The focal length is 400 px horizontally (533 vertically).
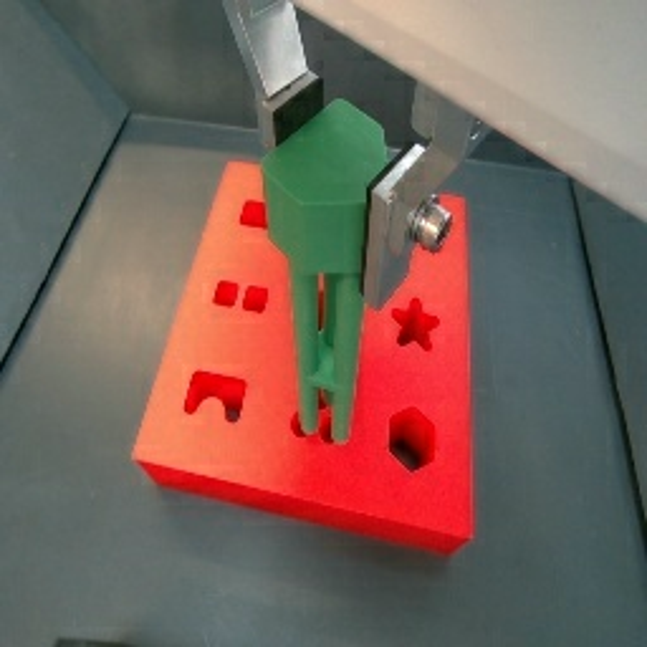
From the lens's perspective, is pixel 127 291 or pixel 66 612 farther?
pixel 127 291

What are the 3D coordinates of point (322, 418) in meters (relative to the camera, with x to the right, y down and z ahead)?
(0.004, 0.050, 0.278)

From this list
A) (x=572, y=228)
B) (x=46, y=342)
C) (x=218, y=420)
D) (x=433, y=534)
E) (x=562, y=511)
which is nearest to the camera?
(x=433, y=534)

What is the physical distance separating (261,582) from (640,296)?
1.164ft

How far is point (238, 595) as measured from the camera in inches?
10.81

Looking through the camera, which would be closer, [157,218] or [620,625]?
[620,625]

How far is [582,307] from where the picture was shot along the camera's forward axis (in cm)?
37.5

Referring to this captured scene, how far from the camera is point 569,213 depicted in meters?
0.424

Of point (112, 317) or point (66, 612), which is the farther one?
point (112, 317)

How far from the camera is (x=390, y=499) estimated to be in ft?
0.835

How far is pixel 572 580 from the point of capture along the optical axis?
280 mm

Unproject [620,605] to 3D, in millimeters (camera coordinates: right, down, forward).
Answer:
(212, 148, 274)

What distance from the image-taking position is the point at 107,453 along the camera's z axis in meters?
0.314

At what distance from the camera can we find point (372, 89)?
1.390 feet

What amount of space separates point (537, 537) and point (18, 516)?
38.9cm

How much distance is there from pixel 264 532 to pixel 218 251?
0.174 m

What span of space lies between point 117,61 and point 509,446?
1.687 ft

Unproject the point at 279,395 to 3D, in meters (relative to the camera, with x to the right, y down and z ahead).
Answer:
(-0.027, 0.039, 0.284)

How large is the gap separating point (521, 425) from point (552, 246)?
164 millimetres

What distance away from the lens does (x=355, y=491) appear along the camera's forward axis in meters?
0.256

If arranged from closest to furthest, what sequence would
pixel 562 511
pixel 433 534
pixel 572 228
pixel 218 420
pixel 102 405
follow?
1. pixel 433 534
2. pixel 218 420
3. pixel 562 511
4. pixel 102 405
5. pixel 572 228

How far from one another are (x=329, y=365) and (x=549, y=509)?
0.221 m

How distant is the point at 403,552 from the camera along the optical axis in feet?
0.940
